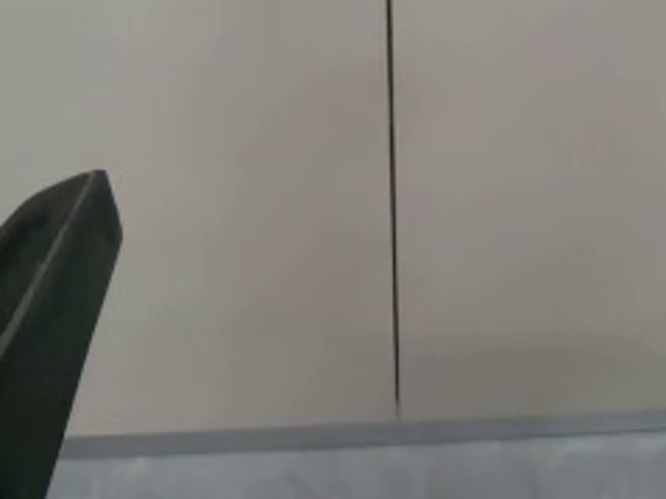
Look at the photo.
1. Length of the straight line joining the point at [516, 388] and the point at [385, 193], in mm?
229 millimetres
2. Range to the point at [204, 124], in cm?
51.6 centimetres
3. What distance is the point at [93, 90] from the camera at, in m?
0.499 metres
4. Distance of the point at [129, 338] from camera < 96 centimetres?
yes
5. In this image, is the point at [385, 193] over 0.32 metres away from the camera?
yes
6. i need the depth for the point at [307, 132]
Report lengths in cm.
52.2 centimetres
